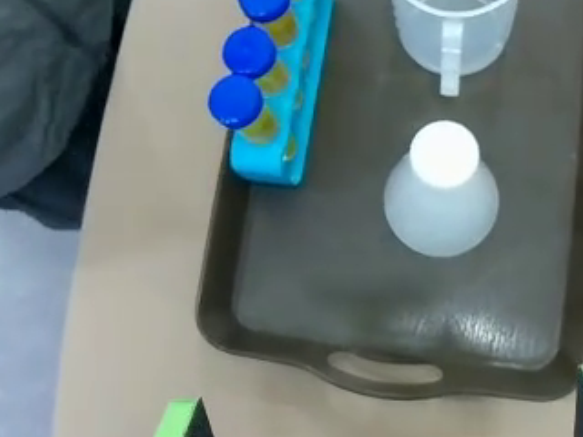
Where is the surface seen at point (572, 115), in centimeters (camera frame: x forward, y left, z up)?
(47.8, -21.8, 8.0)

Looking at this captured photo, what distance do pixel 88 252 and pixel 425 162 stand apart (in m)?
0.319

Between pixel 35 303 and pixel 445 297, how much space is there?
1.338 metres

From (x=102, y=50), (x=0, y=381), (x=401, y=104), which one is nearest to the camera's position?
(x=401, y=104)

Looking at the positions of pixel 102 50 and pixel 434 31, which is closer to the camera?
pixel 434 31

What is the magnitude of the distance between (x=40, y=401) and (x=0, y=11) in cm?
120.3

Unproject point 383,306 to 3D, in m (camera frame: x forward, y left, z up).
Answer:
(0.485, -0.068, -0.066)

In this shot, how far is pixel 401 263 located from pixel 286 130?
0.426 ft

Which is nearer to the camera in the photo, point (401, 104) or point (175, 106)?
point (401, 104)

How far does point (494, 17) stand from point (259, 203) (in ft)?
0.749

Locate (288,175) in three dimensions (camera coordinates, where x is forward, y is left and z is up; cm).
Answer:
(48.5, 0.2, 3.1)

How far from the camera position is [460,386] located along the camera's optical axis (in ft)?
1.447

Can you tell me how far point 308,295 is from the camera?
49.8cm

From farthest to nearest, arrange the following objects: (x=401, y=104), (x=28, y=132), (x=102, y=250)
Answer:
1. (x=28, y=132)
2. (x=102, y=250)
3. (x=401, y=104)

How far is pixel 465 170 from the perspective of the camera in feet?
1.150

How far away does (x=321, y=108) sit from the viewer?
1.711 feet

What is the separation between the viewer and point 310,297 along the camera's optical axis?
49.8cm

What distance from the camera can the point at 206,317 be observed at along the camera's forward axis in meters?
0.489

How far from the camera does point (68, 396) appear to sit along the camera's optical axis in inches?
20.84

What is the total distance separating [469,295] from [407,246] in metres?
0.059

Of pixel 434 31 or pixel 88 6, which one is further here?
pixel 88 6

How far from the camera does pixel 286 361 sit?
468 mm

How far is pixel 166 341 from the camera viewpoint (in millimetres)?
519
